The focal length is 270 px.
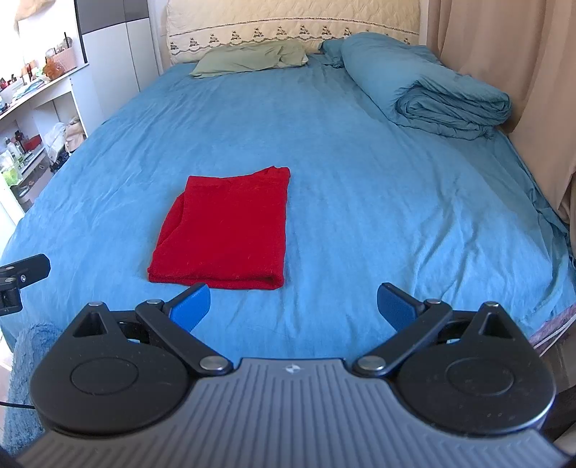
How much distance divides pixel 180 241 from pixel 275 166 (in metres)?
0.283

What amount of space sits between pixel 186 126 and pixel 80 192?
0.440m

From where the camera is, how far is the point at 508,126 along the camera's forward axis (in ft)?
2.543

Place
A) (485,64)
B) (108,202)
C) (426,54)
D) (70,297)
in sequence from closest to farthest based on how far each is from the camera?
(70,297) < (108,202) < (485,64) < (426,54)

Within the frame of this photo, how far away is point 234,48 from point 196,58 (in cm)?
35.7

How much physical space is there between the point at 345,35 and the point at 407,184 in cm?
154.1

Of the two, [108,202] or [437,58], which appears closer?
[108,202]

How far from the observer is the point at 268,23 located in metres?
1.432

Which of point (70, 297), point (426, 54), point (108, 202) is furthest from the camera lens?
point (426, 54)

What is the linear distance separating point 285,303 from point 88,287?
1.334ft

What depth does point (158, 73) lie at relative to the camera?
1.664 metres

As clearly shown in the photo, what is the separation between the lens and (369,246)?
18.55 inches

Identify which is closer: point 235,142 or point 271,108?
point 235,142

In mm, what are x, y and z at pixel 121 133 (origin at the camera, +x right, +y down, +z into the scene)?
(-705, -391, 877)

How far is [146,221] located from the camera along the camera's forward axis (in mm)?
542

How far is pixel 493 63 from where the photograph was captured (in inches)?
27.66

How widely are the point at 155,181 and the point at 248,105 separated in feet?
1.668

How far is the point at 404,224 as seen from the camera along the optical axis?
0.504m

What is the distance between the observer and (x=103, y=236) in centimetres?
51.1

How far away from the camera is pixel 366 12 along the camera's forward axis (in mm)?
1378

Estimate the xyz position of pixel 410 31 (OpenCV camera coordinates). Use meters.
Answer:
(0.858, -1.465, 1.447)

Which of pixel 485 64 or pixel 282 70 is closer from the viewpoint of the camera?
pixel 485 64

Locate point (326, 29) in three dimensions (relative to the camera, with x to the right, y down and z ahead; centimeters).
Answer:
(22.2, -137.8, 146.5)
